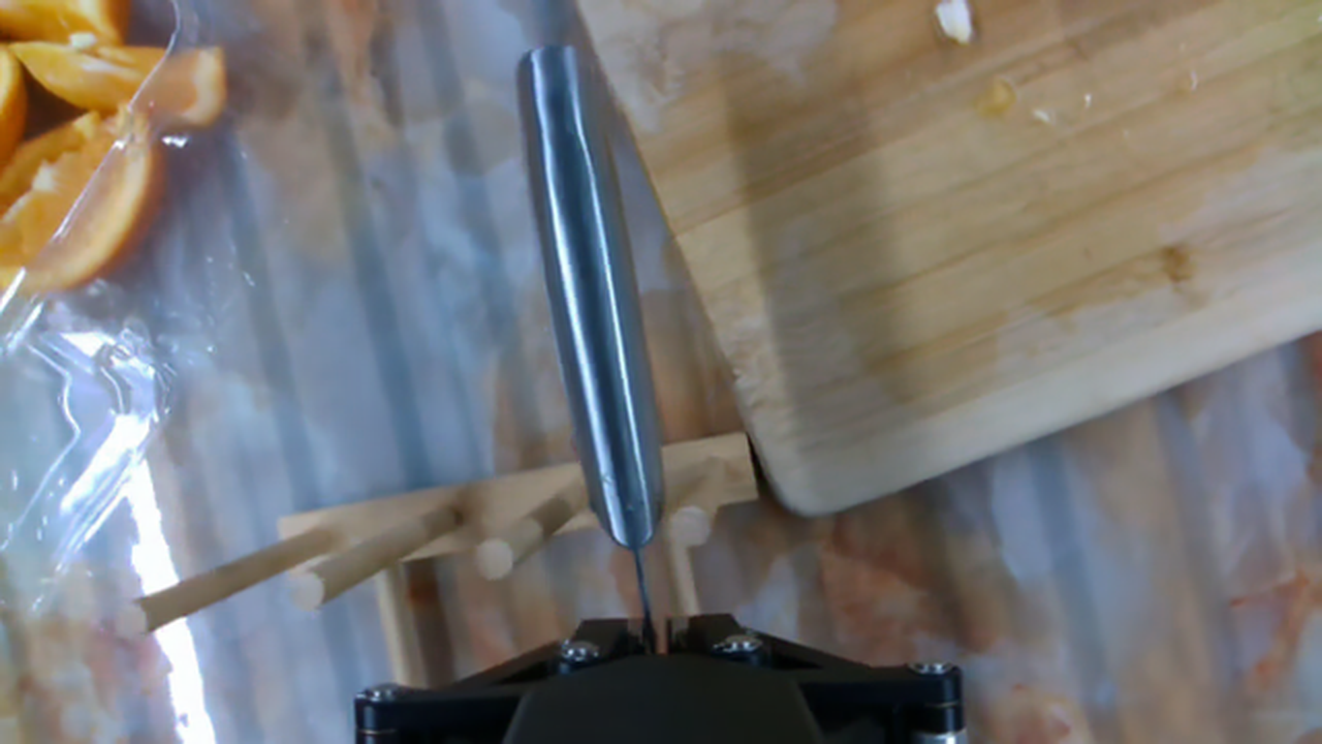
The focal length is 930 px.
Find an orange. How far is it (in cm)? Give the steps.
Position in the image: (75, 224)
Opposite edges: (47, 164), (113, 259)
Apparent size = sqrt((113 - 47)^2 + (259 - 164)^2) = 116 px
Physical size: about 3.7 cm
Depth = focal length * physical size / apparent size = 930 * 3.7 / 116 = 29.7 cm
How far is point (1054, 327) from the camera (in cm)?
27.5
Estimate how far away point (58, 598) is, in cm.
33.3
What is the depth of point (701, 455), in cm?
29.1
